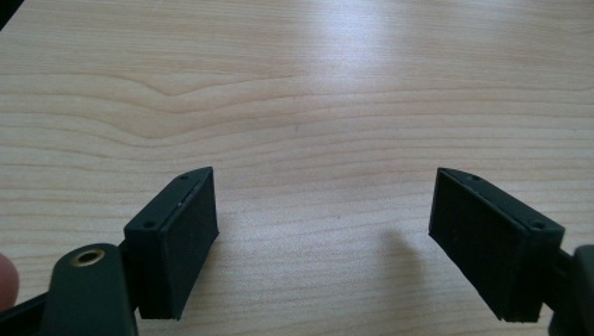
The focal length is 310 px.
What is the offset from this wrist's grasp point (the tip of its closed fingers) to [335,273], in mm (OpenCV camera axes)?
(4, 29, -8)

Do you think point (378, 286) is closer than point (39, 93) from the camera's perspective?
Yes

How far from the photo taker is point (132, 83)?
0.468ft

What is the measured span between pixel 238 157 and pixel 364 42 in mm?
100

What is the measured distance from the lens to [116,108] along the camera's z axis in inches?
5.31

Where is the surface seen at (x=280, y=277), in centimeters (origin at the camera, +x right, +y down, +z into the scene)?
(-0.6, 3.7, 10.3)

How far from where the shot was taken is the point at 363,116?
142 mm

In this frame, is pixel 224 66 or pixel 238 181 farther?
pixel 224 66

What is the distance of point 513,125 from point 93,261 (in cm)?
17.4

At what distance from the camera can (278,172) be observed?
12.4 centimetres

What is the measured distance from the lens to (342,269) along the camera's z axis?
106 mm

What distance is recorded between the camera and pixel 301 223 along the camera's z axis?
0.374 feet

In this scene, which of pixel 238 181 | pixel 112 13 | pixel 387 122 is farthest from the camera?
pixel 112 13

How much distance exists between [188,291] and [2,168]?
4.03 inches

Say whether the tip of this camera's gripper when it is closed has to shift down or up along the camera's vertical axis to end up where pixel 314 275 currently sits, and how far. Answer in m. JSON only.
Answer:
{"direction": "down", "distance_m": 0.029}

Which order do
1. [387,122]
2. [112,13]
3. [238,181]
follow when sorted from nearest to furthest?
1. [238,181]
2. [387,122]
3. [112,13]

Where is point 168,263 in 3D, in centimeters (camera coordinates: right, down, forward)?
(-2.7, 2.0, 6.4)

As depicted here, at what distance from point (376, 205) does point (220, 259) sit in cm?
6.2

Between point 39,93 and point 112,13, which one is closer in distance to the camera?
point 39,93

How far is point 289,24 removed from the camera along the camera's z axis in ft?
0.567

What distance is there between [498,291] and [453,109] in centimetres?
10.3

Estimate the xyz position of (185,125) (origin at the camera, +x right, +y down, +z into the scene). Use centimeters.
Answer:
(-4.9, -1.9, 13.3)

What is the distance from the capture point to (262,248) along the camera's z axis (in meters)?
0.108

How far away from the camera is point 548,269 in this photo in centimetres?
6.3

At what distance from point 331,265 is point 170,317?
57mm

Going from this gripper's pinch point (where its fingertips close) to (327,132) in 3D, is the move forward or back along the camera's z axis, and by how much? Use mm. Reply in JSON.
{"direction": "forward", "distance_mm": 23}

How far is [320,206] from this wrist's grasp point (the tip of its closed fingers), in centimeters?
0.9
